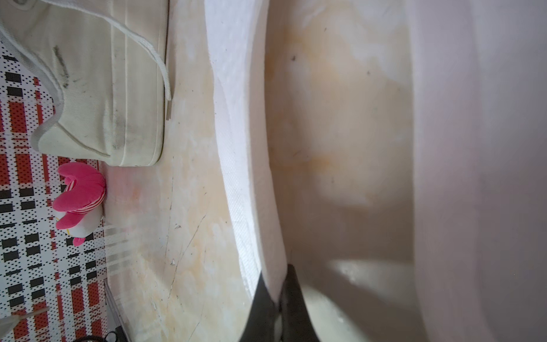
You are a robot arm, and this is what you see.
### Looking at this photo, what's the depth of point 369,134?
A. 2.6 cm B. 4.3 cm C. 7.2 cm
C

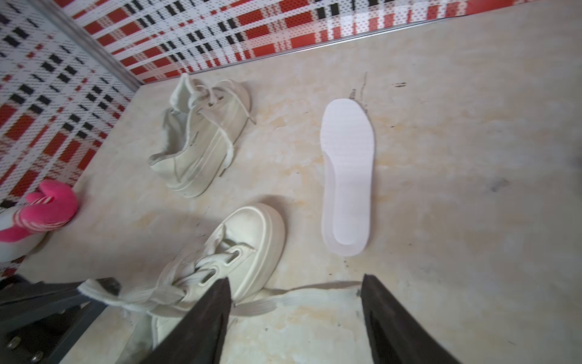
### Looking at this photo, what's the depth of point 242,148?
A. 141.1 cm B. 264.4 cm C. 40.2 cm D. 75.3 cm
C

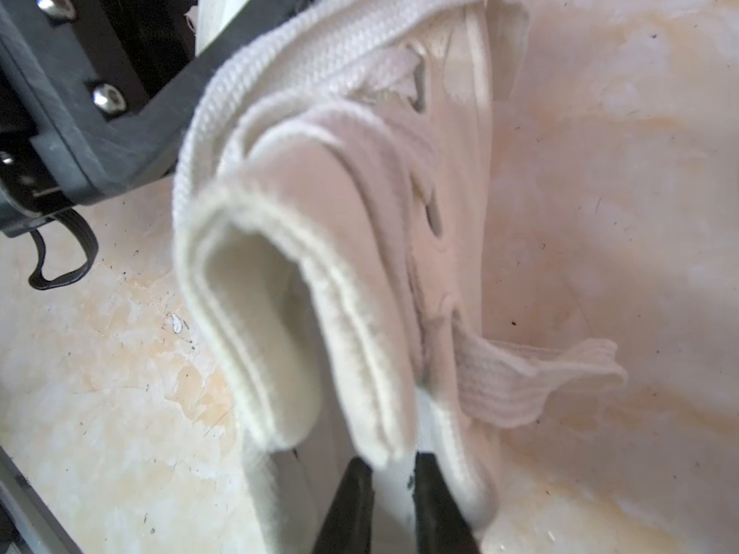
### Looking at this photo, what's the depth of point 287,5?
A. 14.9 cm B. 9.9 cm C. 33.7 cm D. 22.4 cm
B

